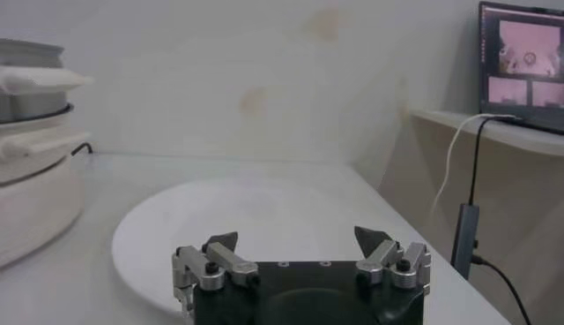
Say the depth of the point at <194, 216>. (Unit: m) 0.422 meters, roughly.
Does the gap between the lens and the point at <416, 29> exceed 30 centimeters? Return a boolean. true
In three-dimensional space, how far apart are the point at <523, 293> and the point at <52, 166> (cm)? It comes to 112.9 centimeters.
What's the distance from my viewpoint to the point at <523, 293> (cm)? About 81.9 centimeters.
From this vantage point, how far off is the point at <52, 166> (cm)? Around 34.0 centimeters.
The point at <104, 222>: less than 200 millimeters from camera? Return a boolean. false
